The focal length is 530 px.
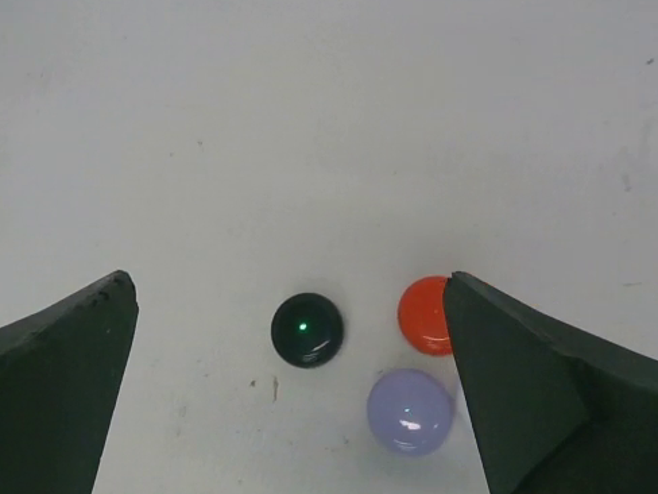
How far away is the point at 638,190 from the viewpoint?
341 millimetres

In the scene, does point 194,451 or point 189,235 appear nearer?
point 194,451

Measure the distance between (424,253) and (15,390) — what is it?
300 mm

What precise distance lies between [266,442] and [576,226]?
240mm

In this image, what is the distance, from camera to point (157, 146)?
44.9 cm

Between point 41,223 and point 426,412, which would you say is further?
point 41,223

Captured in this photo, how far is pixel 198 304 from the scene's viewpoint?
15.11 inches

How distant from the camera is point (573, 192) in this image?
35.0 cm

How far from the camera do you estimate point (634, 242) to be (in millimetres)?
330

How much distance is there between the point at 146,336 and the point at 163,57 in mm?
271

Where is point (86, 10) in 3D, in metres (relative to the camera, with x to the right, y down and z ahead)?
(-0.267, -0.260, 0.546)

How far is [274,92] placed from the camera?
0.44m

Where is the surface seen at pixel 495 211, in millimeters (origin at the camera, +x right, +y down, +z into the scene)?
(111, -24, 358)

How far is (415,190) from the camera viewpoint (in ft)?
1.24

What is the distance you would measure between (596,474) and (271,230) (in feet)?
1.07

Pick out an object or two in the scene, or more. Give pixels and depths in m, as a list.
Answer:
- black case [308, 330]: 0.332 m
- lilac case [410, 412]: 0.306 m
- red case [426, 315]: 0.325 m

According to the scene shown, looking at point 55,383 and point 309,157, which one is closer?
point 55,383

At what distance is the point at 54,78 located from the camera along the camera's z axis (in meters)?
0.52
